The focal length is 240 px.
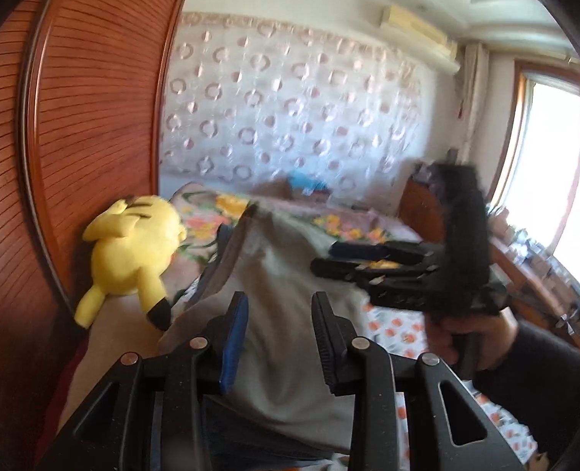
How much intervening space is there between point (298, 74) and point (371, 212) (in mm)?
1197

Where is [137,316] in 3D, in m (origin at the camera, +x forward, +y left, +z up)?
(0.427, 0.339, -0.180)

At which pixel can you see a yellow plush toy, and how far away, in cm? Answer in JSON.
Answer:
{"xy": [133, 253], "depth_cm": 45.5}

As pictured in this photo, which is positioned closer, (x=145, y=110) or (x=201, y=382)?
(x=201, y=382)

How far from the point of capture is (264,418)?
9.6cm

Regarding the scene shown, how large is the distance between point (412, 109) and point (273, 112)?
1.250m

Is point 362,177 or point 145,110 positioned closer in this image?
point 145,110

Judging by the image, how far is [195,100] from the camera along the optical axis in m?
1.543

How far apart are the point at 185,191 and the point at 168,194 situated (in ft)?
3.143

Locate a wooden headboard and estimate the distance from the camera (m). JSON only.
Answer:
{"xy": [419, 211], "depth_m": 1.905}

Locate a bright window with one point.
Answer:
(545, 157)

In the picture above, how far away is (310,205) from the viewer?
136.4cm

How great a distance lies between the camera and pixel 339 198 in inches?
82.40

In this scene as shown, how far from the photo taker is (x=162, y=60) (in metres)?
0.667

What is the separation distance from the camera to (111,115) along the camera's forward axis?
1.611 feet

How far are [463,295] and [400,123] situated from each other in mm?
2118

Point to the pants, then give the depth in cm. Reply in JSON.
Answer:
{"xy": [285, 261], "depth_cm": 20.6}

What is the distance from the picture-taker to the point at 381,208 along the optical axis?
2.172 meters

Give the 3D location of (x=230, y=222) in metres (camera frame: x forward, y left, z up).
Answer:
(0.976, 0.250, 0.054)

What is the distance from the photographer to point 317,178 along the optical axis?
200.8 centimetres

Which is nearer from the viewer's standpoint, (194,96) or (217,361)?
(217,361)
